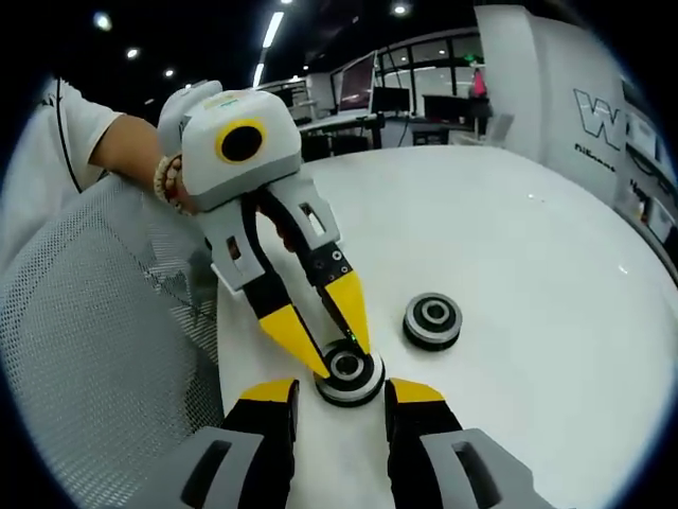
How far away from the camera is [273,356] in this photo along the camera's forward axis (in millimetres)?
154

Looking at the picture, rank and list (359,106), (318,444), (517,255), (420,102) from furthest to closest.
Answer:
(420,102)
(359,106)
(517,255)
(318,444)

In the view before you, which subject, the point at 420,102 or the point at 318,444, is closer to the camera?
the point at 318,444

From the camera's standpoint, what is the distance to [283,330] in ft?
0.377

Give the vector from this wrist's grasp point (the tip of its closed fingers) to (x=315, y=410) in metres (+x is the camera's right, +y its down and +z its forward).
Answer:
(-0.021, 0.027, -0.004)

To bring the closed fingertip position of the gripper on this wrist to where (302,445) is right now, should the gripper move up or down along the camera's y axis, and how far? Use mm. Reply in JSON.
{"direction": "down", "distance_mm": 44}

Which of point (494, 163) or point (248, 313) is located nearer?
point (248, 313)

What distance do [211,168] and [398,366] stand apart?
16.9 centimetres

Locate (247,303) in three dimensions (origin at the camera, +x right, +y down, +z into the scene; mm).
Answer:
(-90, 32, 198)

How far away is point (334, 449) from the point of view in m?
0.102

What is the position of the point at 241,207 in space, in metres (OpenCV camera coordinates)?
(-0.066, -0.041, 0.132)

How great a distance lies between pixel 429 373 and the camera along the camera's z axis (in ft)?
0.436

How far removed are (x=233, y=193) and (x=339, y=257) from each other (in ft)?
0.260

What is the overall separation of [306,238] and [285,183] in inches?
1.72

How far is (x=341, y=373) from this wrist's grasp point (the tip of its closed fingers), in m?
0.005

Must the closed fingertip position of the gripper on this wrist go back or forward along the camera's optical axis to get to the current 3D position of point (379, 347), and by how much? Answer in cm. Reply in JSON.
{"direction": "forward", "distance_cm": 2.8}

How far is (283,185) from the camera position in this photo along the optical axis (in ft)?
0.465

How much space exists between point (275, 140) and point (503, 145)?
7.683 feet

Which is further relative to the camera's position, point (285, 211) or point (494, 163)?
point (494, 163)

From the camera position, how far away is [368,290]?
0.649 feet

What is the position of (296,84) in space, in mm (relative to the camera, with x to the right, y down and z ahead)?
(-1003, -4017, 3554)

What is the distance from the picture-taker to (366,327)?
12.8cm

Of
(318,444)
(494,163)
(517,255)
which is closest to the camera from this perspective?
(318,444)

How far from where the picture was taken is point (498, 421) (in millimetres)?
95

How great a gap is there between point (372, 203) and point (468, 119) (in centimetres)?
251.7

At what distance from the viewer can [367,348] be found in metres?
0.126

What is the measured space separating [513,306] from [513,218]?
19.7 centimetres
